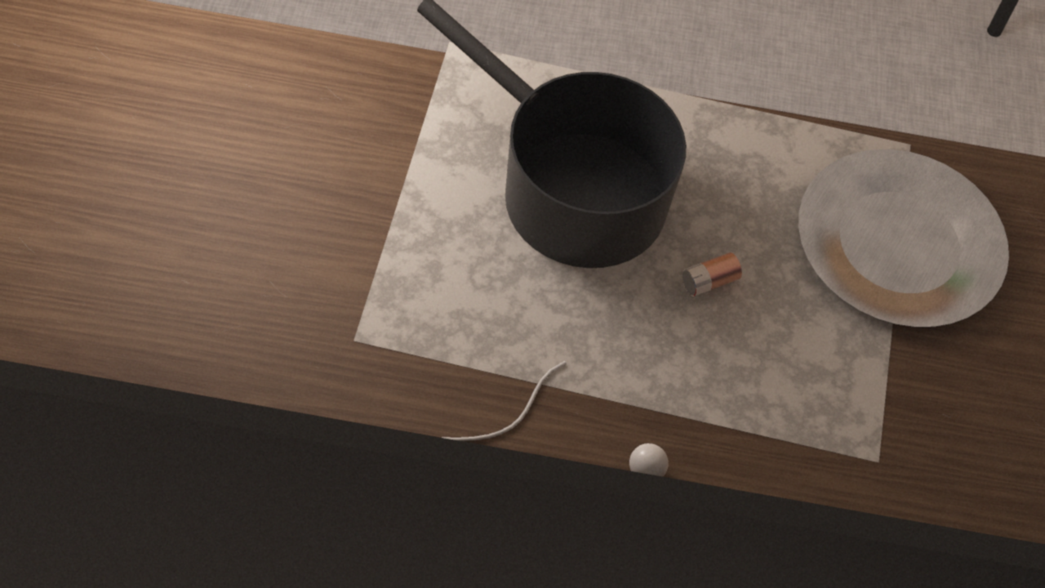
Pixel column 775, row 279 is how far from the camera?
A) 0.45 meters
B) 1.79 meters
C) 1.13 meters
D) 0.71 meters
B) 1.79 meters
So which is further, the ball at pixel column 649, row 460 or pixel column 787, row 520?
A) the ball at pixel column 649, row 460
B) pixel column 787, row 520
A) the ball at pixel column 649, row 460
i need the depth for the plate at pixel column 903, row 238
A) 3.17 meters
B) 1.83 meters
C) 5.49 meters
B) 1.83 meters
